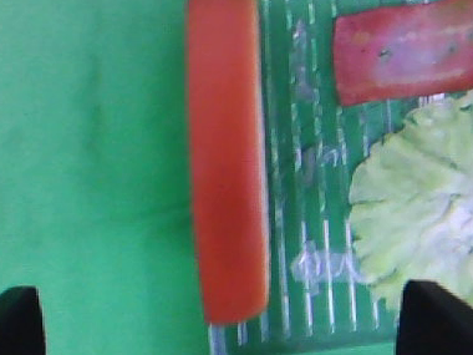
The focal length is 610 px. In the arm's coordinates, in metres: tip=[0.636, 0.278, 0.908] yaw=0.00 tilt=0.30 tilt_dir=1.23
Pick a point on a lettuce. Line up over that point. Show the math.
Lettuce: pixel (466, 199)
Going straight down, the gripper lands at: (197, 268)
Error right in the image ≈ 0.131 m
Error up in the image ≈ 0.006 m
Image right, in the arm's axes = (cos(yaw), sin(yaw)) = (cos(0.00), sin(0.00)) = (1.000, 0.000)
Image up, in the arm's axes = (-sin(yaw), cos(yaw)) = (0.000, 1.000)
Move = error right * image right + error up * image up = 0.131 * (1.000, 0.000) + 0.006 * (0.000, 1.000) = (0.131, 0.006) m
New position = tip + move = (0.636, 0.278) + (0.131, 0.006) = (0.767, 0.284) m
Length of the move = sqrt(0.131^2 + 0.006^2) = 0.131 m
Already lined up (within 0.02 m)? 0.131 >= 0.02, so no
